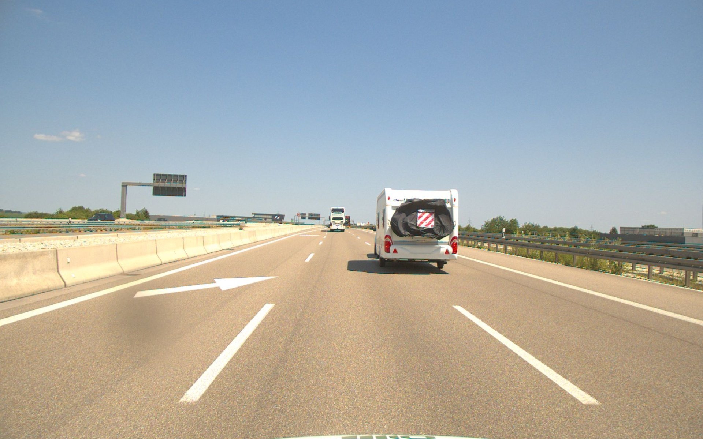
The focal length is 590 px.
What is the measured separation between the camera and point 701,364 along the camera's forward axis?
21.7 feet

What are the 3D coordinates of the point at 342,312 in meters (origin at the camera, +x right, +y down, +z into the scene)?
(-0.25, 1.57, 10.13)

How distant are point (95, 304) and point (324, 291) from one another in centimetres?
466

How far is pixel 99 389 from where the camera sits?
5342mm

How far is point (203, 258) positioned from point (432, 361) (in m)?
18.6

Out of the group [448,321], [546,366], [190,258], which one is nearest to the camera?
[546,366]

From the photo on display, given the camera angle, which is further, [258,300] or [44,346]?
[258,300]

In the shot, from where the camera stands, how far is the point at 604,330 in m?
8.72

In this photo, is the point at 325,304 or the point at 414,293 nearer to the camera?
the point at 325,304

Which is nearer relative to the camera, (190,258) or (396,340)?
(396,340)

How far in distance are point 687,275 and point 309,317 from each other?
15839 millimetres

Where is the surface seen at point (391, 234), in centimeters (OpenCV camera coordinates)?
(98, 49, 1674)

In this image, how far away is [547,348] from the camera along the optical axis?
7.31 m

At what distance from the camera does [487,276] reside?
1733 cm

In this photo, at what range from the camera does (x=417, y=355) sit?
6.85 meters

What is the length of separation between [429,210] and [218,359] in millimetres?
10729

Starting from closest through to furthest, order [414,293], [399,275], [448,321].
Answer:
[448,321]
[414,293]
[399,275]

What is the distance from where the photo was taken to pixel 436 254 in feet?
55.3

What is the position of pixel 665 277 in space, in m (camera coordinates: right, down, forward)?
(9.93, 1.89, 19.06)

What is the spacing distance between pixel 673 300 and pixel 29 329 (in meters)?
11.9

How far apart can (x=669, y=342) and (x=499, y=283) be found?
7.55 metres

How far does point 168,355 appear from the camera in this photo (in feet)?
22.0

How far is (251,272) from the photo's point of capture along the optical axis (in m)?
17.7
